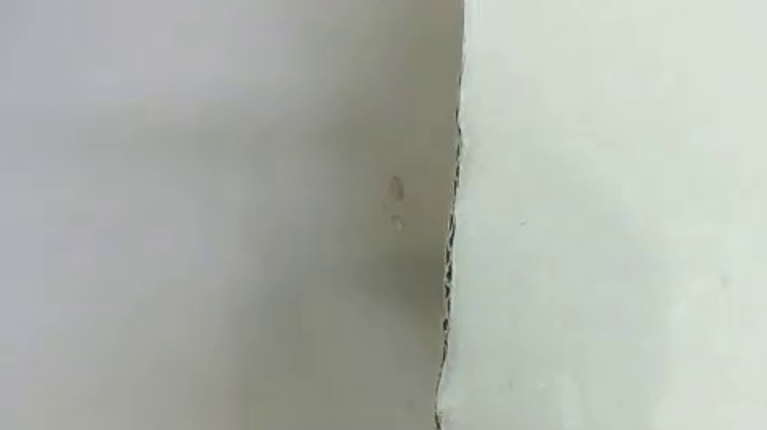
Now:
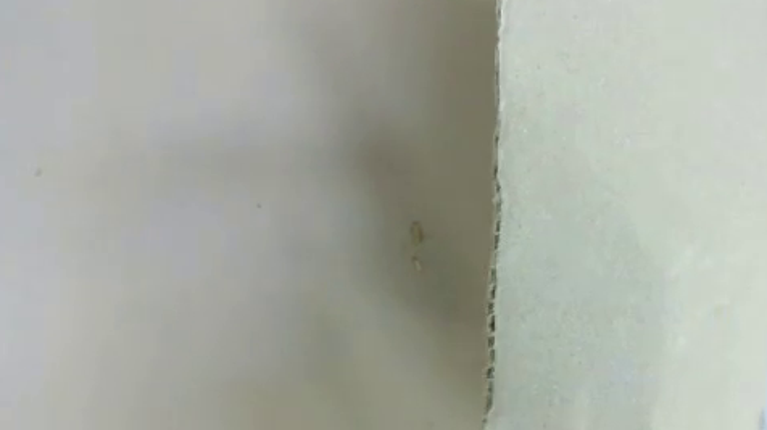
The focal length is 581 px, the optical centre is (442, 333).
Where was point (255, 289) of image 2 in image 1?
[217, 251]
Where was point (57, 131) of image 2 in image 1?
[8, 83]
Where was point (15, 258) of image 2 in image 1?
out of view
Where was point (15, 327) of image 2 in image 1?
out of view
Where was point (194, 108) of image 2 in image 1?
[155, 56]
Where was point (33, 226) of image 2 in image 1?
out of view
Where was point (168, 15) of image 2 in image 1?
out of view
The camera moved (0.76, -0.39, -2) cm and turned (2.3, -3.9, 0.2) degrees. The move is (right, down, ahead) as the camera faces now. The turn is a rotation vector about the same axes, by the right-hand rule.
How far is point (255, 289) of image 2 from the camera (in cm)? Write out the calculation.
In image 1: (217, 251)
Lens distortion: too large to triangulate
Depth by eye ≈ 25.3 cm
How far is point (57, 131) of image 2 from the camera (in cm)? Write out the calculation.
In image 1: (8, 83)
Lens distortion: too large to triangulate
Depth by eye ≈ 22.7 cm
